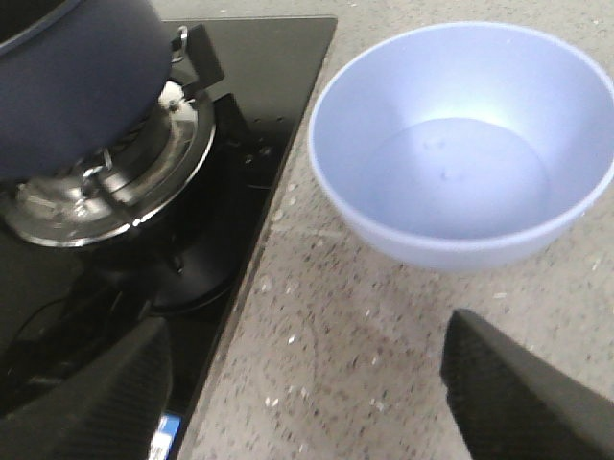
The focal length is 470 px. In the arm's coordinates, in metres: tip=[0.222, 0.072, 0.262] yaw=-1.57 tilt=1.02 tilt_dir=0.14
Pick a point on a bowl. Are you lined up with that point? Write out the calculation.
Bowl: pixel (460, 144)
Going straight down, the gripper lands at: (378, 452)
Gap right in the picture: about 0.073 m
Gap up in the picture: about 0.166 m
Picture right, in the arm's axes = (cos(yaw), sin(yaw)) = (cos(-1.57), sin(-1.57)) = (0.001, -1.000)
Picture up, in the arm's axes = (-sin(yaw), cos(yaw)) = (1.000, 0.001)
Move = gap right * picture right + gap up * picture up = 0.073 * (0.001, -1.000) + 0.166 * (1.000, 0.001) = (0.166, -0.073) m
Target = tip + move = (0.222, 0.072) + (0.166, -0.073) = (0.388, -0.001) m
Distance to move = sqrt(0.166^2 + (-0.073)^2) = 0.181 m
Lined up (within 0.02 m)? 0.181 >= 0.02, so no
